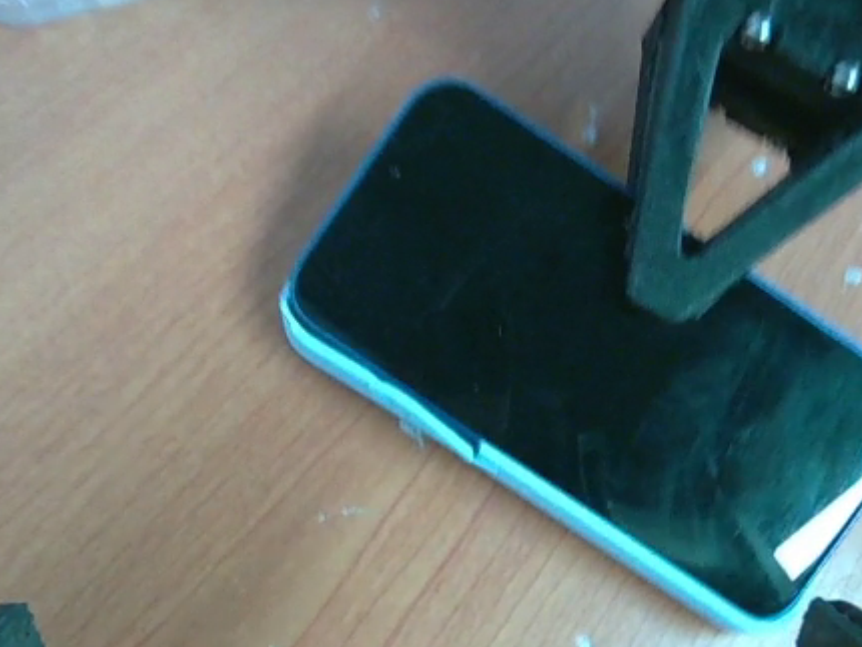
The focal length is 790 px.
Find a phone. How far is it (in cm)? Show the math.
Pixel: (716, 445)
Opposite edges: (345, 194), (849, 522)
Size in pixels = √((849 - 345)² + (522 - 194)²) = 601 px
Physical size ≈ 15.0 cm
Depth = focal length · physical size / size in pixels = 790 · 15.0 / 601 = 19.7 cm
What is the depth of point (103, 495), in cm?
18.3
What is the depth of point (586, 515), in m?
0.188
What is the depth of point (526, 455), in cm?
18.8
